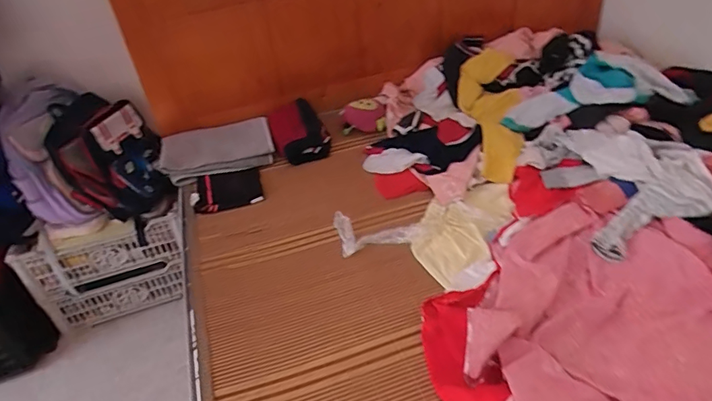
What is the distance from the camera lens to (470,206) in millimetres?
1197

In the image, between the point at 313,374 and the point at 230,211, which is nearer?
the point at 313,374

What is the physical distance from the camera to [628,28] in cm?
177.9

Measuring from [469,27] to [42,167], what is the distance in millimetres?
1547

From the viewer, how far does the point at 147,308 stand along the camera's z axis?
1.722m

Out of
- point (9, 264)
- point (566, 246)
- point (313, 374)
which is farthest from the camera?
point (9, 264)

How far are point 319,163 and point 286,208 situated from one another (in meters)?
0.227

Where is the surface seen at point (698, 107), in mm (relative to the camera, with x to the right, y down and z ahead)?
(1165, -318, 1566)

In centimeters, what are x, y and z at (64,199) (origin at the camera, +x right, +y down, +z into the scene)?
(-93.1, -0.3, 146.9)

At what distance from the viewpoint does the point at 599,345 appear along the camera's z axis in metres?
0.857

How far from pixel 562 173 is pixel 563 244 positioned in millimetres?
247

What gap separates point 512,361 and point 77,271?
1.428 meters

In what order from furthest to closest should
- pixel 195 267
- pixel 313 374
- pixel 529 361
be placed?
pixel 195 267
pixel 313 374
pixel 529 361

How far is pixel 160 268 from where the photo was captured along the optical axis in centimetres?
162.5

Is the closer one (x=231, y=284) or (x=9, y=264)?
(x=231, y=284)

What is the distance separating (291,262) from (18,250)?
1007mm

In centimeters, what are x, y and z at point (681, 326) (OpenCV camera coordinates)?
(60.6, 23.4, 85.7)

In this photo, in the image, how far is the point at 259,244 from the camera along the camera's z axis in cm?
119.8

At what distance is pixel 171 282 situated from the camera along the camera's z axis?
5.505 feet

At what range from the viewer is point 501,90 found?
60.98 inches

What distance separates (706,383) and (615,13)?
1.509 metres

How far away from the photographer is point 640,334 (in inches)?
33.91

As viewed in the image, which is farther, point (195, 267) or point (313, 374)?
point (195, 267)
